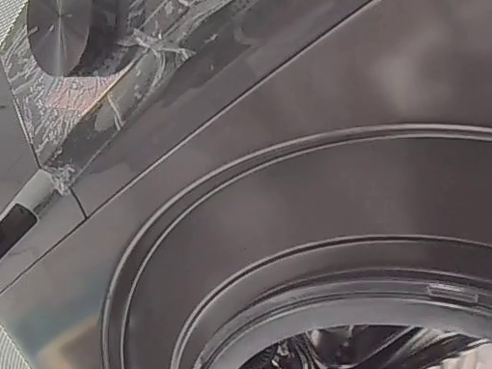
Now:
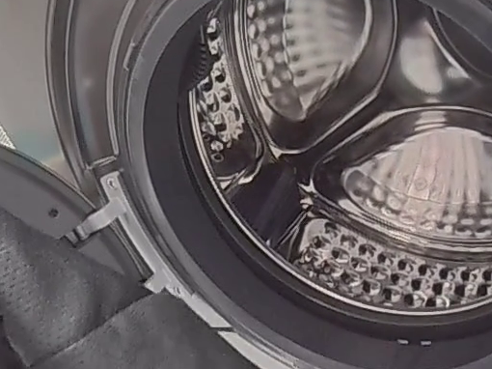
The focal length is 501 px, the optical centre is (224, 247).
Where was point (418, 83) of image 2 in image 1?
hidden
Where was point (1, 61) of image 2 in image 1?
[48, 341]
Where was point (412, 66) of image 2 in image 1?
hidden
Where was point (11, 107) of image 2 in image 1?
out of view
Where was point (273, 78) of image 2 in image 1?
hidden
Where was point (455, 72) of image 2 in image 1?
out of view
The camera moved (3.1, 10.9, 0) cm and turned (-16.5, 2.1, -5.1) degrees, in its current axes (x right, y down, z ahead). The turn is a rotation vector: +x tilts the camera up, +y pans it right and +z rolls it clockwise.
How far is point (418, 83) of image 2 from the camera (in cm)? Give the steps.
Match in image 1: hidden, so can't triangulate
Estimated depth ≈ 50.3 cm
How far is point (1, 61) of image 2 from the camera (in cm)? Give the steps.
Match in image 1: (48, 341)
Lens distortion: too large to triangulate
Estimated depth ≈ 39.3 cm
